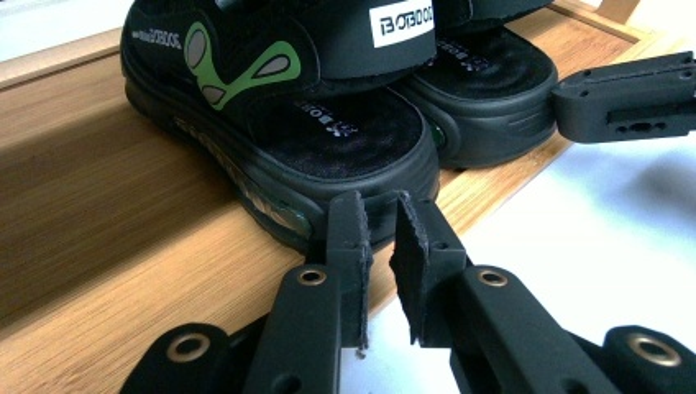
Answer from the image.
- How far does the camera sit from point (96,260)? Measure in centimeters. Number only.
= 12.8
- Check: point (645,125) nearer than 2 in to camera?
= Nope.
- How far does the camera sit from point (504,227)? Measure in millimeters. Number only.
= 146
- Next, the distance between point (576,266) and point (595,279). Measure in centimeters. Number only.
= 0.7
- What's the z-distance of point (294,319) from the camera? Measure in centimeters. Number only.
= 5.7
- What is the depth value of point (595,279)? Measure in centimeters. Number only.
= 13.3
